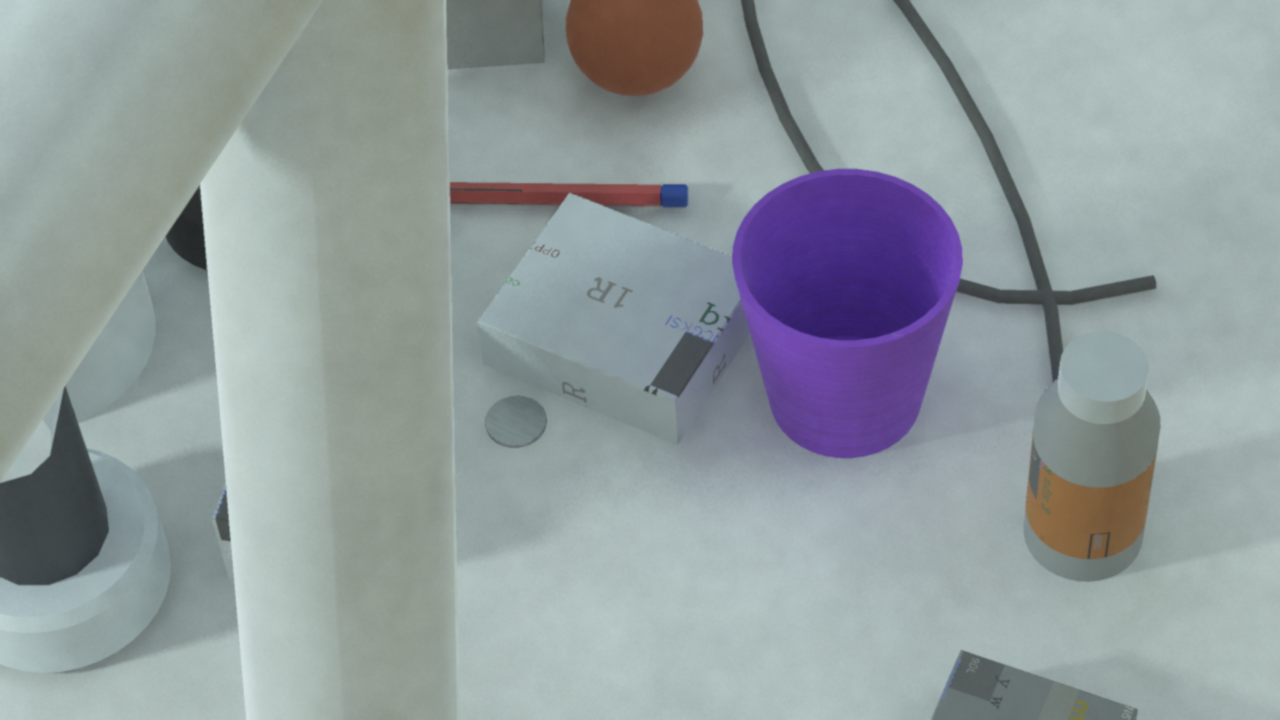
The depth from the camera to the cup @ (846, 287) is 112.5 cm.
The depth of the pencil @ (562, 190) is 118.8 cm.
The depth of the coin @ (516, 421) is 112.8 cm.
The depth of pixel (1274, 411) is 111.7 cm.
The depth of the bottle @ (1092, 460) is 101.7 cm.
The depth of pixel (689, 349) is 111.2 cm.
